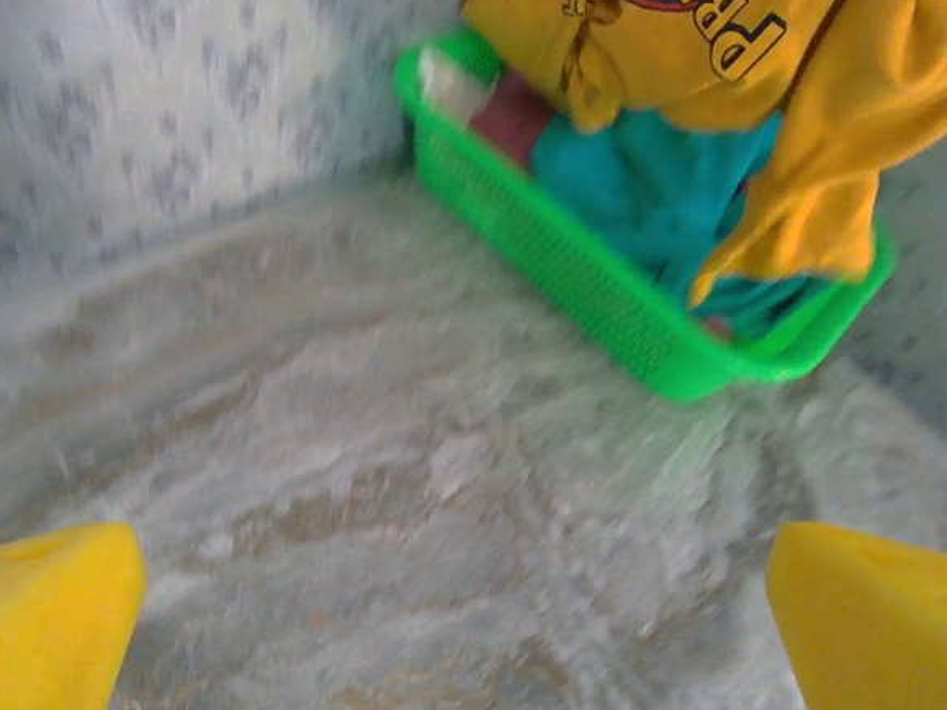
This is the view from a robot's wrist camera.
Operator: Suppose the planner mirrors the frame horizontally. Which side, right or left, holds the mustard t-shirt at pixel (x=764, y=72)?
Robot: left
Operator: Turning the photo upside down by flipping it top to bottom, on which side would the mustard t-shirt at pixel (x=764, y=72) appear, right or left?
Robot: right
